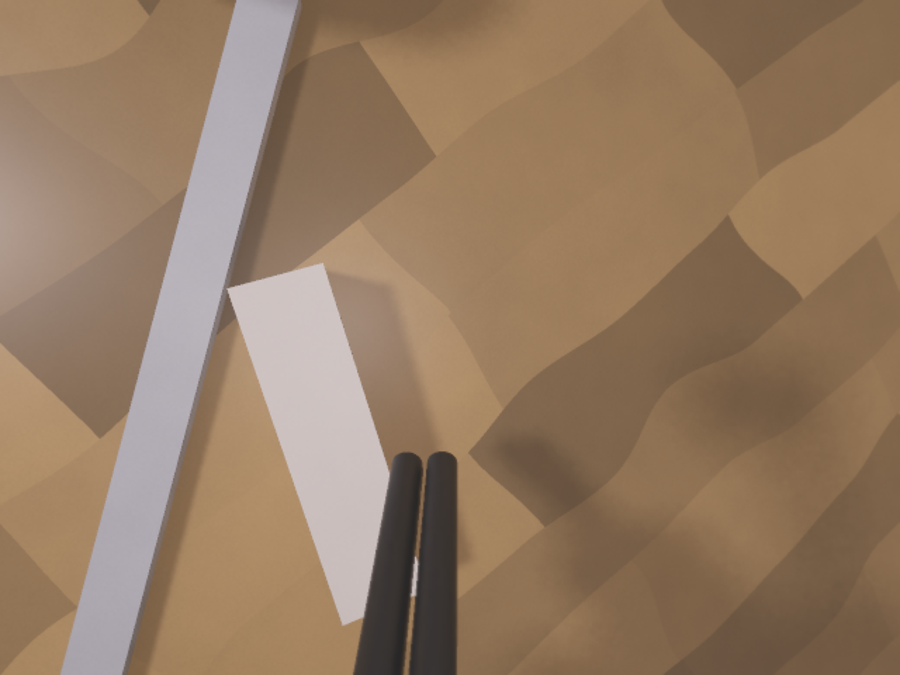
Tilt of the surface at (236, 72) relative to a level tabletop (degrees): 0
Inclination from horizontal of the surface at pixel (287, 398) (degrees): 0
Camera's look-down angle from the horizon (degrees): 77
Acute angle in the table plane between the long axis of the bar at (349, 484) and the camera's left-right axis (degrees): 74
